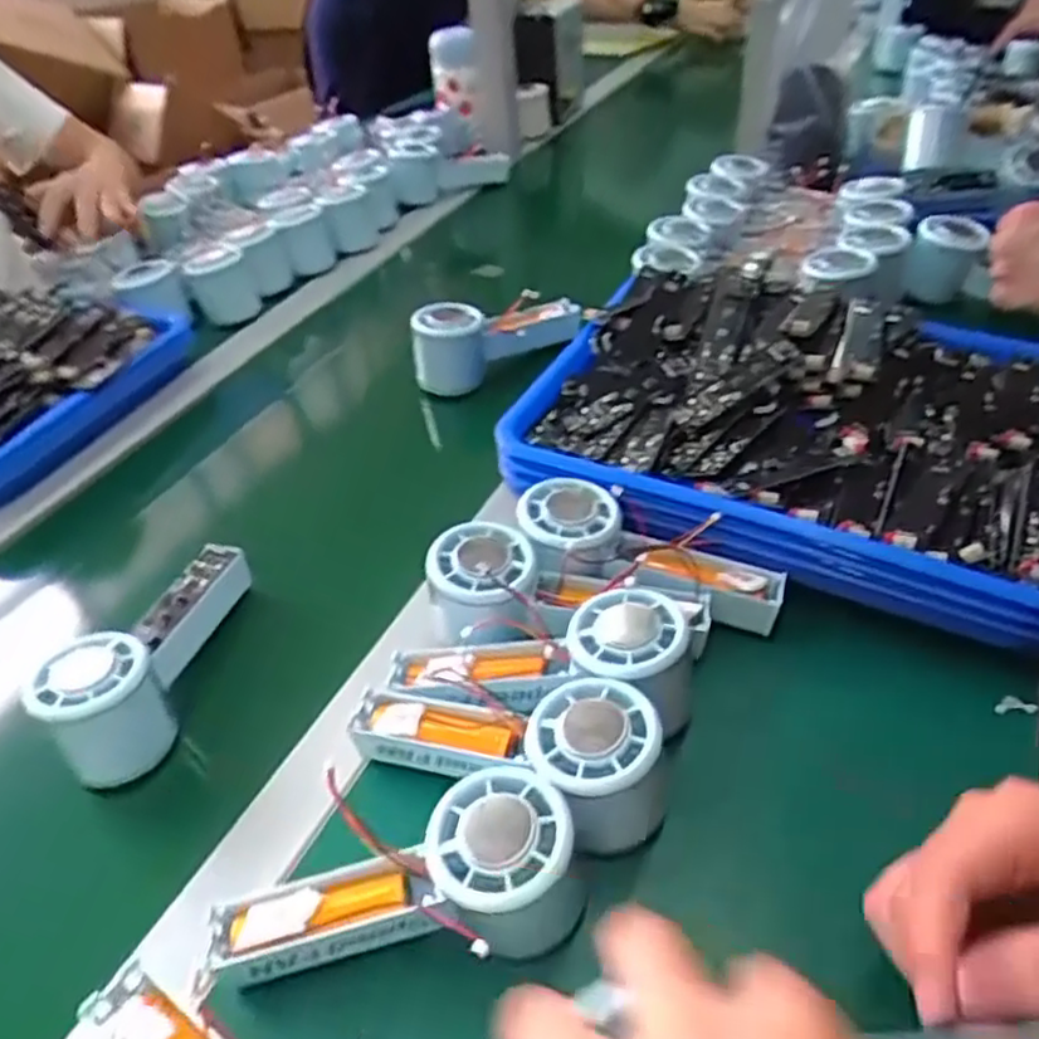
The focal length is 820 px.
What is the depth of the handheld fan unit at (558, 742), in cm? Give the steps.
Edge pixels: (351, 738), (664, 738)
True size ≈ 14.6 cm
Apparent size = 664 - 351 = 313 px
Distance = focal length · true size / apparent size = 820 · 14.6 / 313 = 38.2 cm
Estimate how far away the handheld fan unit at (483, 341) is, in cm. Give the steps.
Edge pixels: (409, 329), (581, 324)
True size ≈ 14.5 cm
Apparent size = √((581 - 409)² + (329 - 324)²) = 172 px
Distance = focal length · true size / apparent size = 820 · 14.5 / 172 = 69.1 cm
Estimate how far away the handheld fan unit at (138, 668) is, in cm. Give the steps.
Edge pixels: (26, 713), (243, 551)
True size ≈ 15.1 cm
Apparent size = √((243 - 26)² + (713 - 551)²) = 271 px
Distance = focal length · true size / apparent size = 820 · 15.1 / 271 = 45.7 cm
